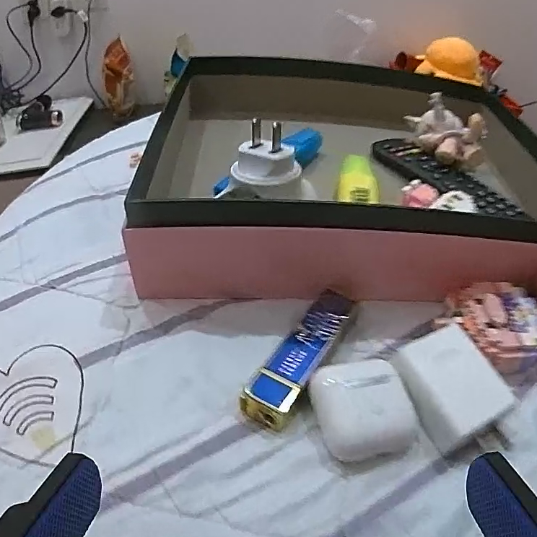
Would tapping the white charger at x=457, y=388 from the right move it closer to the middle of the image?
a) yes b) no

a) yes

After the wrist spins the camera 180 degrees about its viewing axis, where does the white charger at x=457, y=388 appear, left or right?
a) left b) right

a) left

